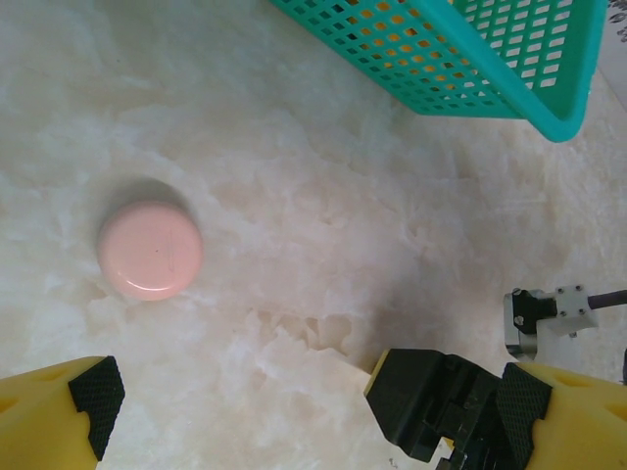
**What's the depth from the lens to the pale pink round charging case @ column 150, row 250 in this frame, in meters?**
0.184 meters

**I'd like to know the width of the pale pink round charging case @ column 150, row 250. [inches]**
1.9 inches

